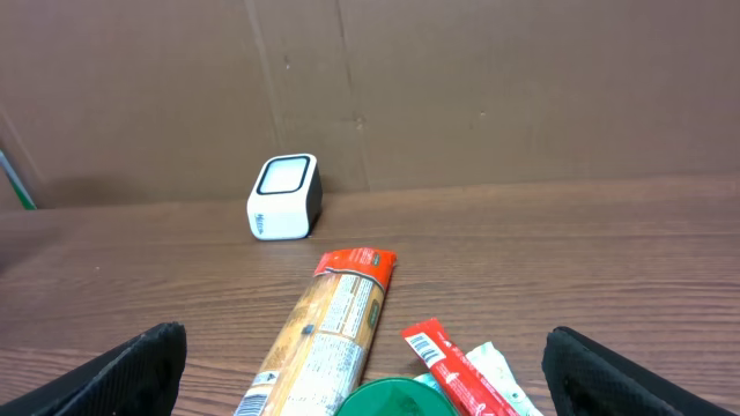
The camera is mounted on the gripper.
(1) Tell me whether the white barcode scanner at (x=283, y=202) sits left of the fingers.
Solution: Yes
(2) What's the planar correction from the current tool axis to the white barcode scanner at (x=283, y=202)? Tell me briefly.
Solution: Shift 11.7 cm left and 14.0 cm down.
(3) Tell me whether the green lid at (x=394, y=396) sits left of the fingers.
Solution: No
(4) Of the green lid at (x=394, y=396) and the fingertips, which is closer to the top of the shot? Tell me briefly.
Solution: The fingertips are nearer the top of the shot than the green lid at (x=394, y=396).
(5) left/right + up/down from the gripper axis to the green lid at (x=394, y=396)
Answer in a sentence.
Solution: It's 1.4 cm right and 9.8 cm down in the gripper's frame.
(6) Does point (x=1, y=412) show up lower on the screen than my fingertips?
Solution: Yes.
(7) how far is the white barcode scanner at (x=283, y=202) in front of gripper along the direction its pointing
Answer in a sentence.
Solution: For the fingertips to be even with the white barcode scanner at (x=283, y=202), the arm must advance 40.0 cm.
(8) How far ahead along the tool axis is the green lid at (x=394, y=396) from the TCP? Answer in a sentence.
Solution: The forward distance from the fingertips along the gripper's pointing direction to the green lid at (x=394, y=396) is 6.2 cm.
